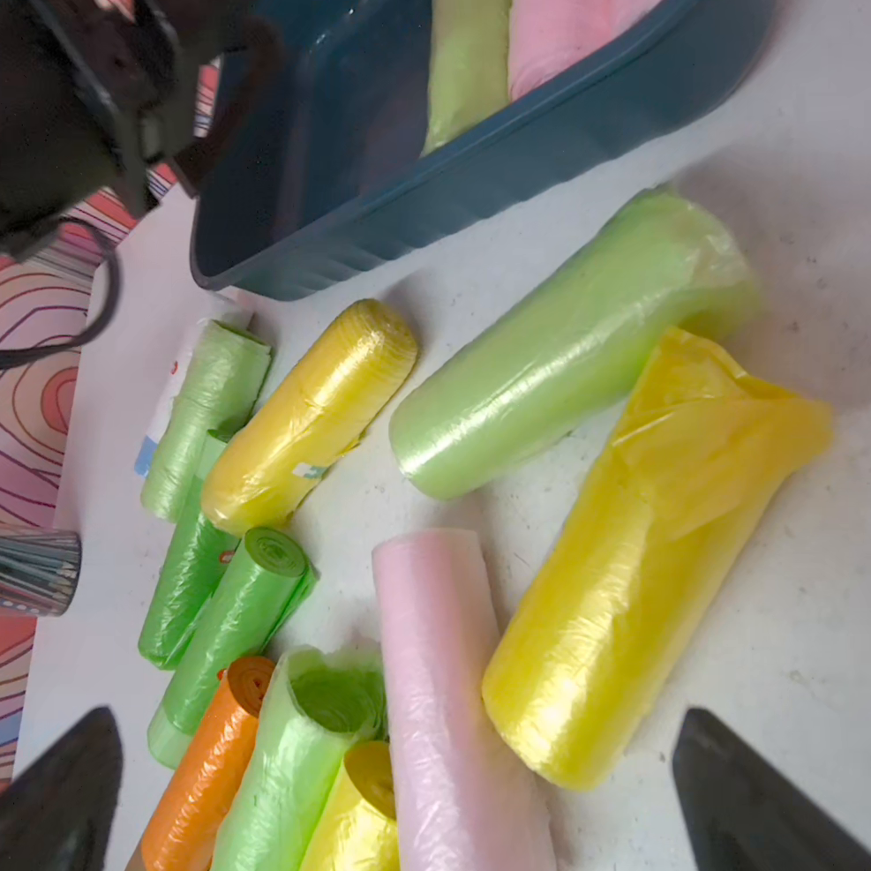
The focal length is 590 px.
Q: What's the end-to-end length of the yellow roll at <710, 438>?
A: Around 13.8 cm
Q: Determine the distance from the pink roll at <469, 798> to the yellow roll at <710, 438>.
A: Around 14.5 cm
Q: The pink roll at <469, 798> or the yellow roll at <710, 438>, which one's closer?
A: The yellow roll
